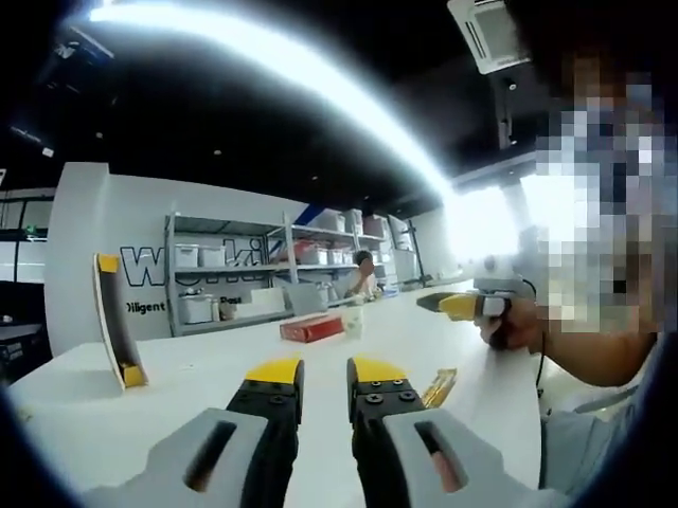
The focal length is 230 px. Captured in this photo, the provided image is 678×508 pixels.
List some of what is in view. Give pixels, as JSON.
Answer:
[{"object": "long bright light strip", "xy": [307, 85]}, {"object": "window", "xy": [481, 217]}, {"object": "ceiling air-conditioning cassette", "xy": [485, 32]}]

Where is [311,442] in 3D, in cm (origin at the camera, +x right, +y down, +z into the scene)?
(-2.1, 18.7, 16.8)

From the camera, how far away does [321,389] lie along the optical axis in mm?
297

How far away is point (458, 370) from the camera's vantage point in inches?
9.92

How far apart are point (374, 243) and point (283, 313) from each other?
110.22 inches

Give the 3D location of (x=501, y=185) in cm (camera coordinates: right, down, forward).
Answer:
(359.0, -151.0, 362.2)

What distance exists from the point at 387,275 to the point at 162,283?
4052 millimetres

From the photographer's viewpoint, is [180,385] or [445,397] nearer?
[445,397]

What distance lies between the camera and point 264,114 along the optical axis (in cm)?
193.8

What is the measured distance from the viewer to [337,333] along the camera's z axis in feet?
2.185

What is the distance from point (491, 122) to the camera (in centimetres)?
222.1

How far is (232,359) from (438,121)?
125.35 inches

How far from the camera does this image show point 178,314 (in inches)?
68.92

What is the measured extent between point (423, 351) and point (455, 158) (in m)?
4.001

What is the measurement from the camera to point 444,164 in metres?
3.475

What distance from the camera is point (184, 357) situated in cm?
49.5

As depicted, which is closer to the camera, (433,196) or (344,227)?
(344,227)

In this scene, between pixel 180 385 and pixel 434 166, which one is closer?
pixel 180 385
